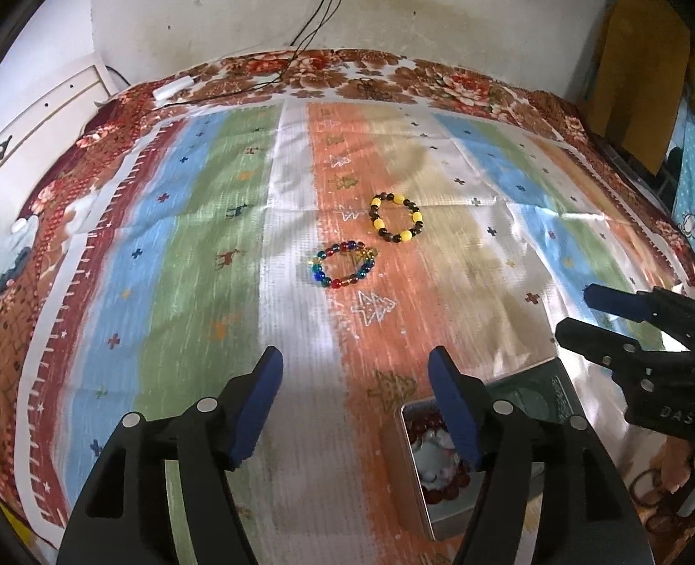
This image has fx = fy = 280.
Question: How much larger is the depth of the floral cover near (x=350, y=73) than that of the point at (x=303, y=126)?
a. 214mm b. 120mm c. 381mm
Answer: a. 214mm

